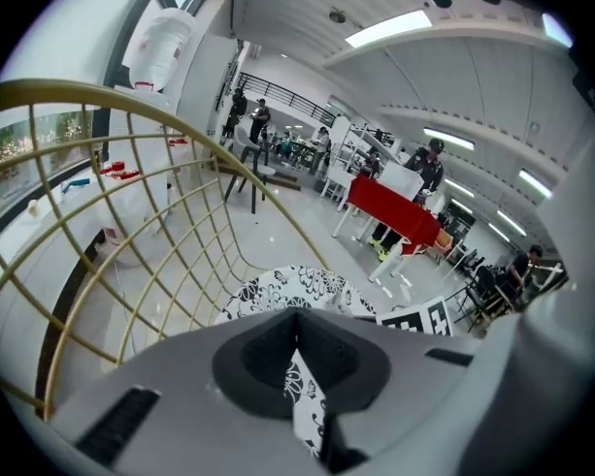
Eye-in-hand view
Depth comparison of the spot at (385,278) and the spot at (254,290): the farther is the spot at (385,278).
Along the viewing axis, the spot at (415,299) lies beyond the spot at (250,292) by 108.4 cm.
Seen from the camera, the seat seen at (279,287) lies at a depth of 29.7 cm.
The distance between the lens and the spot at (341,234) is 195.5 cm.
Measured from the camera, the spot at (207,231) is 100.7 cm away.
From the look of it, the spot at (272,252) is 111.4 cm from the camera.
